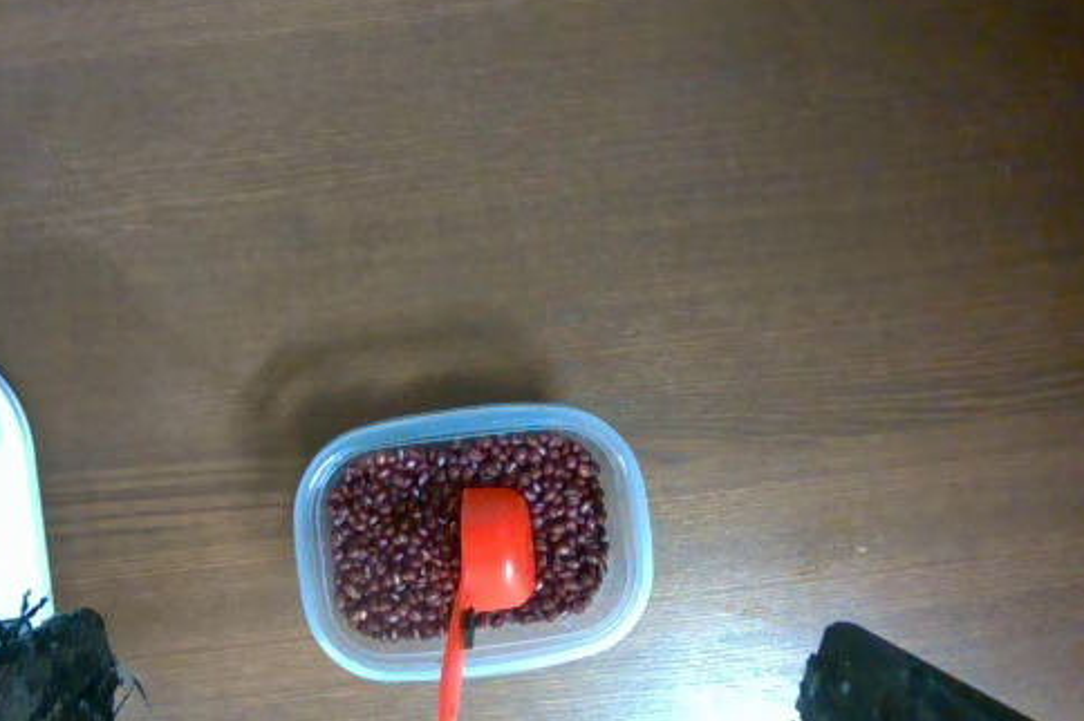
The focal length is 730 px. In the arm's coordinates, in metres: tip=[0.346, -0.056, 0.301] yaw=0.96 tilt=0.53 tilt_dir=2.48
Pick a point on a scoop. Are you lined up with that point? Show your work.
Scoop: pixel (498, 531)
Going straight down, the gripper lands at: (454, 514)
Error right in the image ≈ 0.020 m
Error up in the image ≈ -0.006 m
Image right, in the arm's axes = (cos(yaw), sin(yaw)) = (cos(0.96), sin(0.96)) = (0.574, 0.819)
Image up, in the arm's axes = (-sin(yaw), cos(yaw)) = (-0.819, 0.574)
Move = error right · image right + error up · image up = 0.020 · (0.574, 0.819) + (-0.006) · (-0.819, 0.574) = (0.016, 0.013) m
Target = tip + move = (0.346, -0.056) + (0.016, 0.013) = (0.362, -0.043) m
Length of the move = √(0.016² + 0.013²) = 0.021 m
Lined up (within 0.02 m)? 0.021 ≥ 0.02, so no
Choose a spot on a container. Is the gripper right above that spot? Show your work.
Container: pixel (516, 648)
Going straight down, the gripper lands at: (454, 514)
Error right in the image ≈ 0.029 m
Error up in the image ≈ -0.059 m
Image right, in the arm's axes = (cos(yaw), sin(yaw)) = (cos(0.96), sin(0.96)) = (0.574, 0.819)
Image up, in the arm's axes = (-sin(yaw), cos(yaw)) = (-0.819, 0.574)
Move = error right · image right + error up · image up = 0.029 · (0.574, 0.819) + (-0.059) · (-0.819, 0.574) = (0.065, -0.010) m
Target = tip + move = (0.346, -0.056) + (0.065, -0.010) = (0.411, -0.066) m
Length of the move = √(0.065² + (-0.010)²) = 0.066 m
Lined up (within 0.02 m)? 0.066 ≥ 0.02, so no
